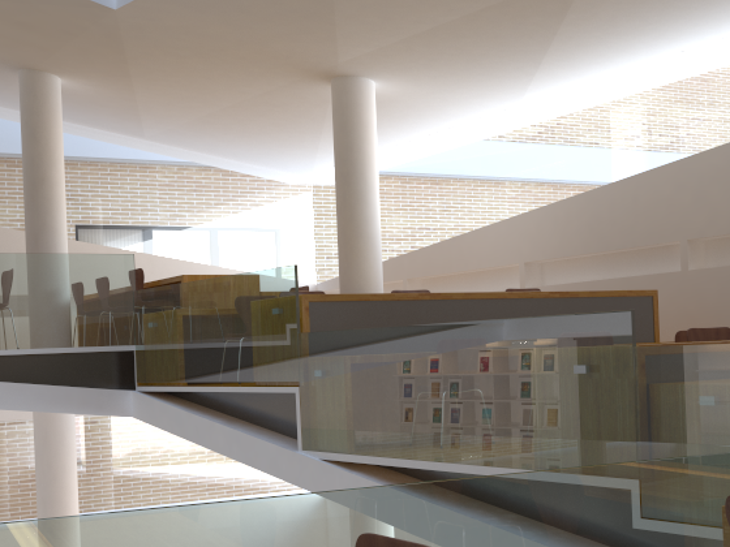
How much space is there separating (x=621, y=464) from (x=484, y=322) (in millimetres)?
2279

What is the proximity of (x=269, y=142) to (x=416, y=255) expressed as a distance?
92.3 inches

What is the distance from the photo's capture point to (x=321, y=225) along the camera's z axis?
51.7 ft

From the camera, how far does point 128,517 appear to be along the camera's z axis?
3.08m

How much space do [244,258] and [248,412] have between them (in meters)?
7.01

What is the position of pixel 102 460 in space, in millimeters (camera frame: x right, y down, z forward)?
(-3265, 2322, 14171)

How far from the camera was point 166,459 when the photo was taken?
1460 cm

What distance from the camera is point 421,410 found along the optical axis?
21.3 ft

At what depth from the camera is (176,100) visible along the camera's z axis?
12646 mm

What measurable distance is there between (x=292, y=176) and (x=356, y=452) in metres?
9.24

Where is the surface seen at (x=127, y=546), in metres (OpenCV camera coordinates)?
(-0.64, 0.74, 3.07)

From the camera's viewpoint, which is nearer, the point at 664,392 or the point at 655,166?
the point at 664,392

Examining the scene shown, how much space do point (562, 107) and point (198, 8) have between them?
12.7ft

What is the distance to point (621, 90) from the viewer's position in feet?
35.6

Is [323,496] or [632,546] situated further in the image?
[632,546]

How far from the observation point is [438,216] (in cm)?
1337

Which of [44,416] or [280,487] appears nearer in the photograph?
[44,416]

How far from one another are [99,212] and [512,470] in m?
9.64

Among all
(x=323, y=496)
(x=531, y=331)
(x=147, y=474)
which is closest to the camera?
(x=323, y=496)

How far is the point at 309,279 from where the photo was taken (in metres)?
15.9

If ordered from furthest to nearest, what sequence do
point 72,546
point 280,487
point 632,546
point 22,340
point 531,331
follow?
point 280,487, point 22,340, point 531,331, point 632,546, point 72,546

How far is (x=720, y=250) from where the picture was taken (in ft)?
32.6

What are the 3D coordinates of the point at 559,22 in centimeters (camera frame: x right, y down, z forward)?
(153, -197, 933)
